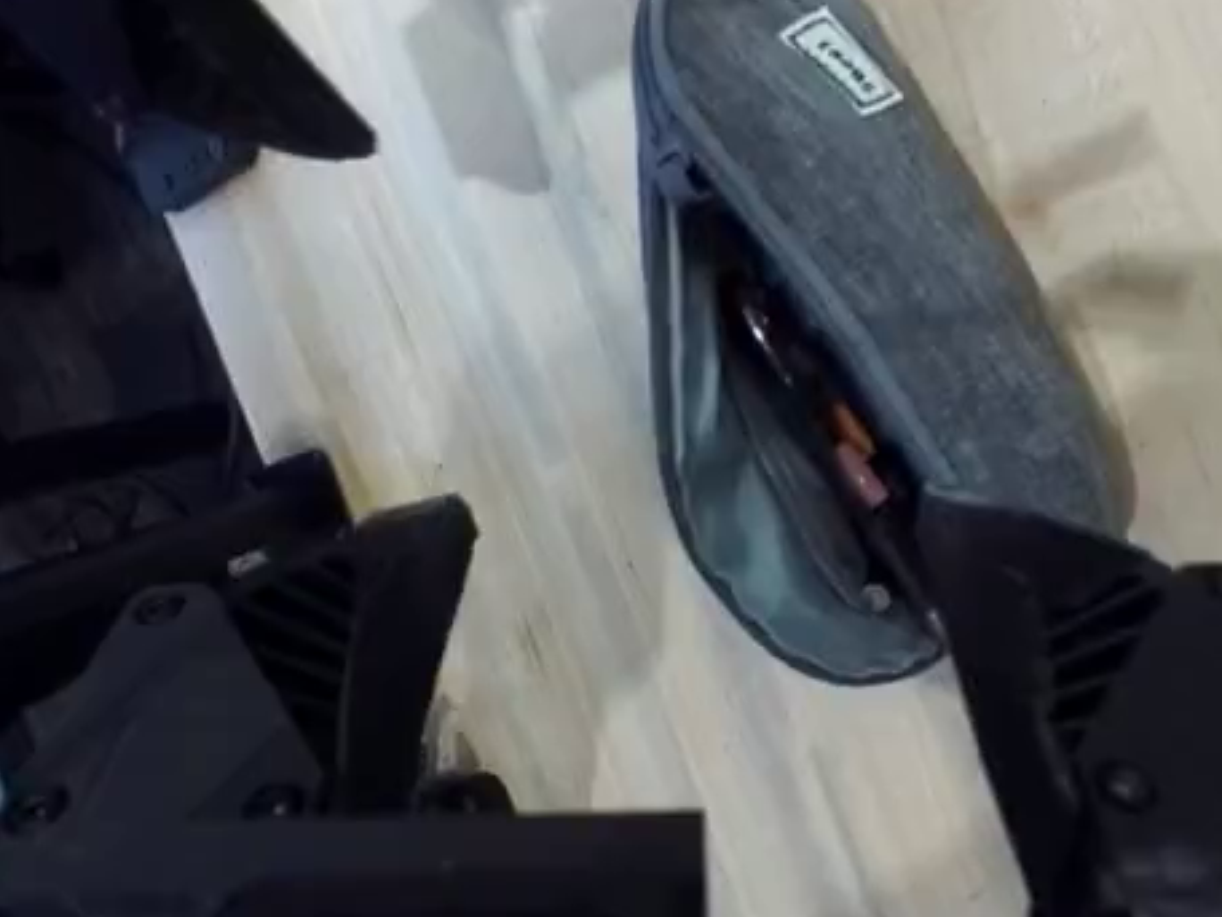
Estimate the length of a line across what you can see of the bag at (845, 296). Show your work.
True size ≈ 11.6 cm
Opposite edges: (654, 392), (997, 221)
Size in pixels = √((997 - 654)² + (392 - 221)²) = 383 px
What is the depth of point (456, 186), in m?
0.40
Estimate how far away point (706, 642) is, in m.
0.40
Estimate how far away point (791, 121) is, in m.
0.26
